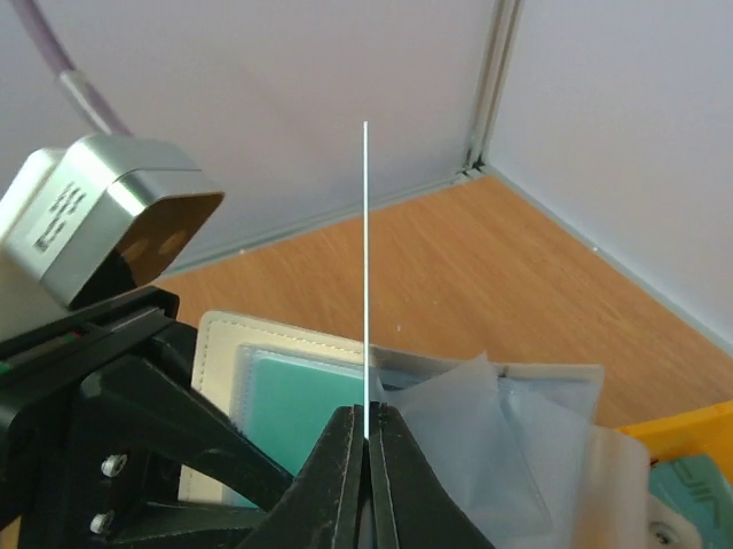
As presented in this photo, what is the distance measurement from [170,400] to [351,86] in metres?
0.554

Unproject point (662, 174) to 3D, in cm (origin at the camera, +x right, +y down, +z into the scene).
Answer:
(35.4, -11.5, 52.6)

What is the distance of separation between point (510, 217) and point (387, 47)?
11.58 inches

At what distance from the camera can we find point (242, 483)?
0.434ft

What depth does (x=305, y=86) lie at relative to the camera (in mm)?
574

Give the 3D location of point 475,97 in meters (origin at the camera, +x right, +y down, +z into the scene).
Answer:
(0.182, -0.281, 0.724)

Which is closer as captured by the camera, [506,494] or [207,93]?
[506,494]

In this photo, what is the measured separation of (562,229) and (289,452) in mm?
605

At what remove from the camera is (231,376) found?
136 millimetres

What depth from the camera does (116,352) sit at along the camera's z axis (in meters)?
0.136

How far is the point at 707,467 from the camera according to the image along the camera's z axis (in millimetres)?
390

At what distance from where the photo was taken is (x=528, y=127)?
68.3cm

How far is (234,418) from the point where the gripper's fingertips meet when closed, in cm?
5.8

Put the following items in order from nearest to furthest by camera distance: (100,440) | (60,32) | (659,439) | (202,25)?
1. (100,440)
2. (659,439)
3. (60,32)
4. (202,25)

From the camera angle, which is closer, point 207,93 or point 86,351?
point 86,351

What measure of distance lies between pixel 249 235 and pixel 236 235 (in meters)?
0.018

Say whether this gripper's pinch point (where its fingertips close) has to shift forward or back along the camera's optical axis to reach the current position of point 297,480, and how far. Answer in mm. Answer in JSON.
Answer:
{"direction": "back", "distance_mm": 32}

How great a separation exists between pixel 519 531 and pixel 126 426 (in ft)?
0.390

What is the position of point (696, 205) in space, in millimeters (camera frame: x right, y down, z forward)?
(377, -75, 503)

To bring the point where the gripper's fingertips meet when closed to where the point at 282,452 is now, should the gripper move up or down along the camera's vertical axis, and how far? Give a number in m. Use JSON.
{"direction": "down", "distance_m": 0.021}

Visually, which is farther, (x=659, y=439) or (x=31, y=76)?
(x=31, y=76)

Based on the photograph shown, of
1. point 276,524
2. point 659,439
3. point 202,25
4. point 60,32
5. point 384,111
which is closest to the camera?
point 276,524

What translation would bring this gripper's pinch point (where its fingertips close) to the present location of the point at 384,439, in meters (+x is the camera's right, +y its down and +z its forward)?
(0.003, -0.005, -0.020)

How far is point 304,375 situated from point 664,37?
0.560 metres

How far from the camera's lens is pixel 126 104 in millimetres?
488

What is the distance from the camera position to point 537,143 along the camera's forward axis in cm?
67.7

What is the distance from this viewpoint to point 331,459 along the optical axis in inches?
2.72
